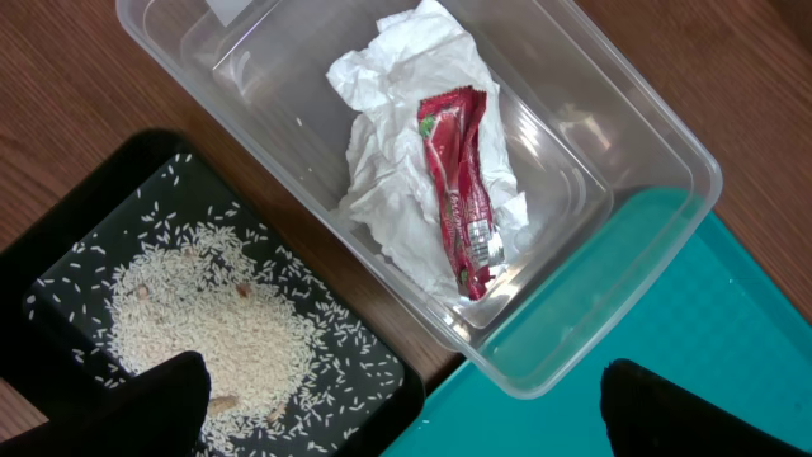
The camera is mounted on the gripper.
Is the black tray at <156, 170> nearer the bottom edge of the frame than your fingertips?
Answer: no
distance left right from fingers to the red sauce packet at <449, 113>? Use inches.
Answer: 1.1 in to the right
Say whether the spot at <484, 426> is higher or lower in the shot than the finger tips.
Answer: lower
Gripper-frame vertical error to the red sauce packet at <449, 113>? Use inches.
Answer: 0.8 in up
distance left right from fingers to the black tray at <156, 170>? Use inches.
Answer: 7.3 in to the left
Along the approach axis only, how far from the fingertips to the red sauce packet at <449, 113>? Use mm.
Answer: 209 mm
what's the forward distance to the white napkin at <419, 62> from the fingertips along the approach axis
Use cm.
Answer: 24.0 cm
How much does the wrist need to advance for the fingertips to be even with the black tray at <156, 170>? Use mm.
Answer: 219 mm
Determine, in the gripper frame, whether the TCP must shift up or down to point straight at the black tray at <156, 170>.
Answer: down
